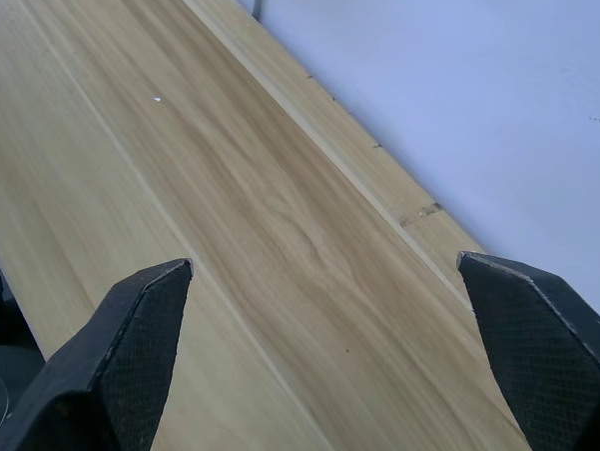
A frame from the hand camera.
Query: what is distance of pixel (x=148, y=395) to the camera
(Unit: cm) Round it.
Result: Roughly 7 cm from the viewpoint.
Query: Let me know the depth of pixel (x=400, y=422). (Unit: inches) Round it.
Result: 9 in.
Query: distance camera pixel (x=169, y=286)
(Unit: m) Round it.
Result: It's about 0.09 m away.
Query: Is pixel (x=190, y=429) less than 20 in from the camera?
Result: yes
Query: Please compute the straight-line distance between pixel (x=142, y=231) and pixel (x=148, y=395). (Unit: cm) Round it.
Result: About 19 cm apart.
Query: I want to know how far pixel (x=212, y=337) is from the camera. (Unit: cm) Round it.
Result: Pixel (x=212, y=337) sits about 23 cm away.
